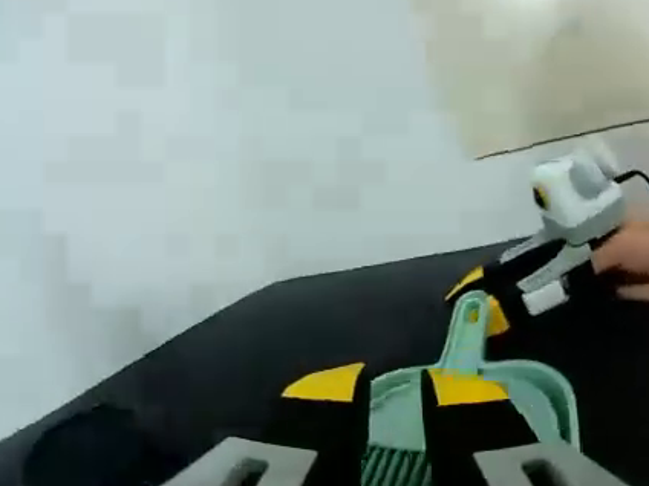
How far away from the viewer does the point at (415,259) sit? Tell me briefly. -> About 59.5 cm from the camera.
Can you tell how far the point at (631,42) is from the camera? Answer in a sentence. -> It's roughly 26.7 cm from the lens.
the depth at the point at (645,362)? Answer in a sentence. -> That's 12.0 cm.
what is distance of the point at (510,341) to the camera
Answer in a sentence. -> Its depth is about 23.1 cm.
